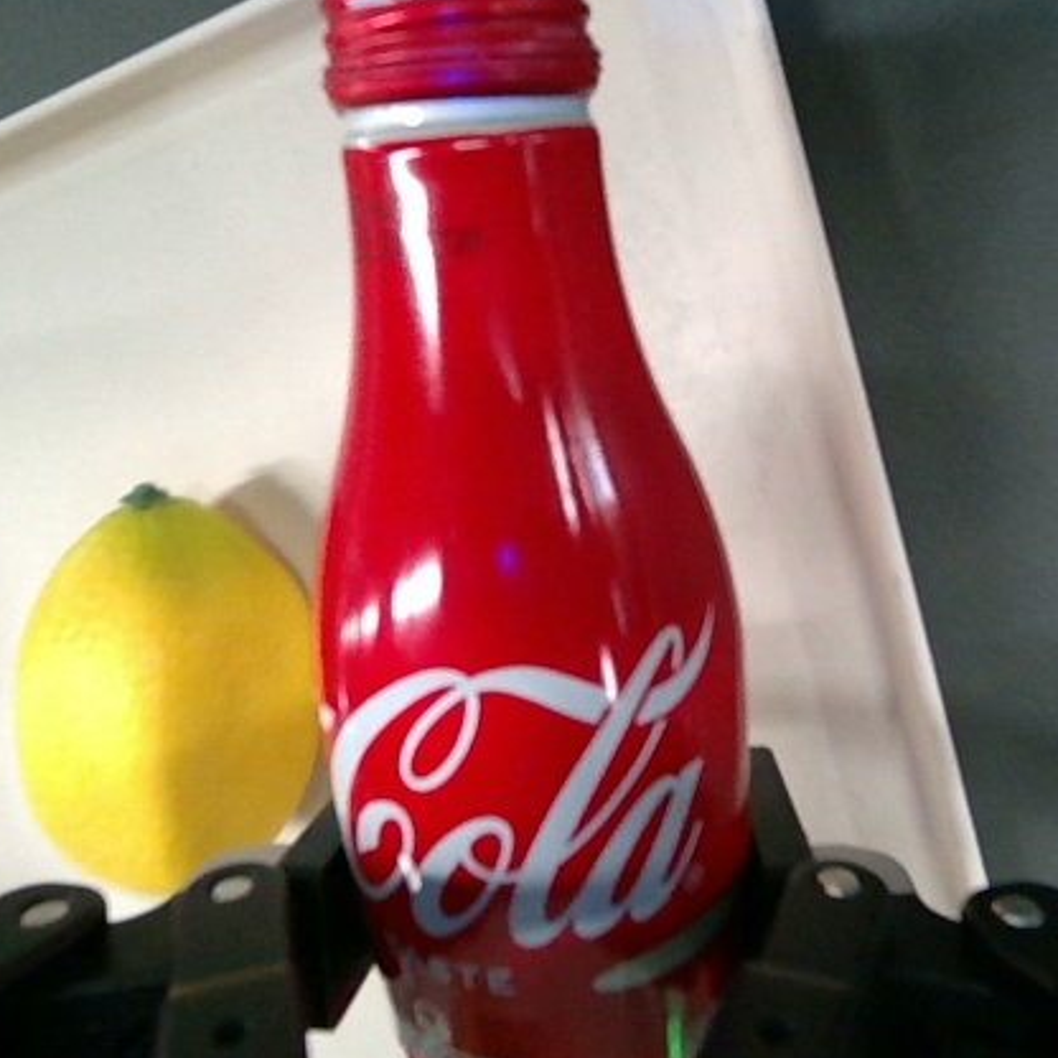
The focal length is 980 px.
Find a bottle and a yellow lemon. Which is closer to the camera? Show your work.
Bottle: at (535, 708), depth ≈ 9.4 cm
Yellow lemon: at (166, 672), depth ≈ 17.2 cm
Comparison: 9.4 < 17.2
Closer: bottle
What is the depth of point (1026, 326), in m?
0.160
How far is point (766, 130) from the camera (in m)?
0.163
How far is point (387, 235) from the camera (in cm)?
9.2
